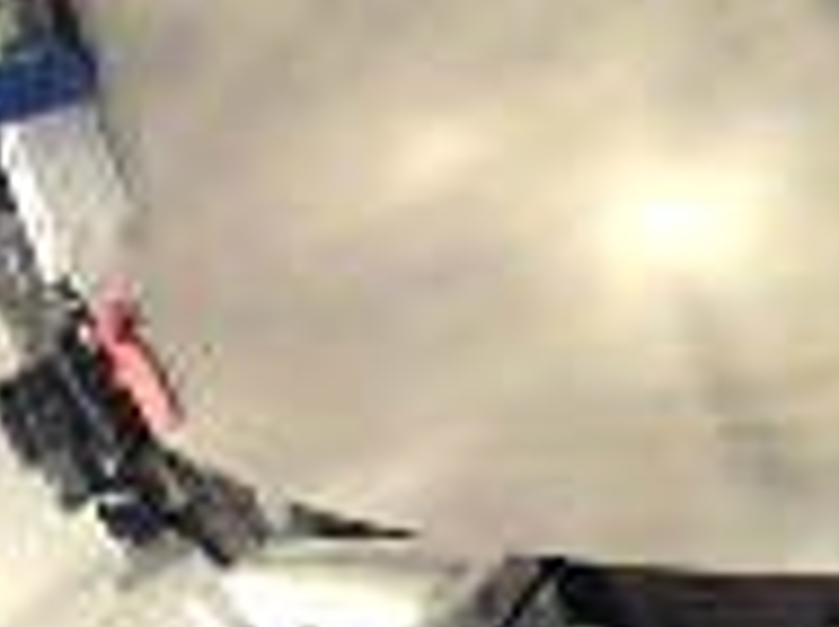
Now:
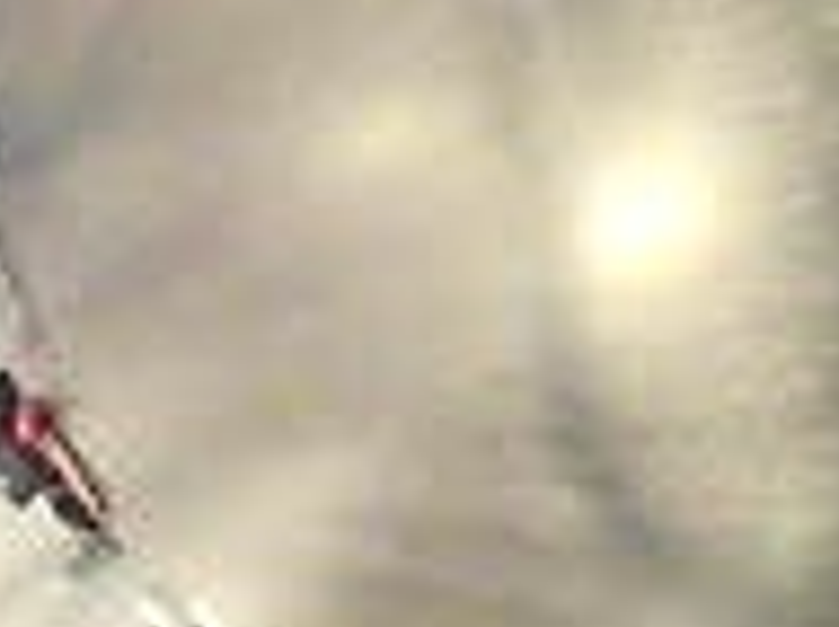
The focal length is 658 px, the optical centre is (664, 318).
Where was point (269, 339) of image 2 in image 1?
[393, 60]
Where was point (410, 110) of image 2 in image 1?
out of view
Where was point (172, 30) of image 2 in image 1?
out of view
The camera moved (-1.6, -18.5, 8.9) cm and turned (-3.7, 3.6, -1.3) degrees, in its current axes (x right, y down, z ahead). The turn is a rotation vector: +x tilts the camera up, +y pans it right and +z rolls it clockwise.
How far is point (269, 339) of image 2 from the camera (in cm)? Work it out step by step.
Match in image 1: (393, 60)
Lens distortion: too large to triangulate
Depth by eye ~ 24.3 cm
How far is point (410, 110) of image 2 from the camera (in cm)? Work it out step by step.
Match in image 1: out of view, so can't triangulate
Depth by eye ~ 15.6 cm
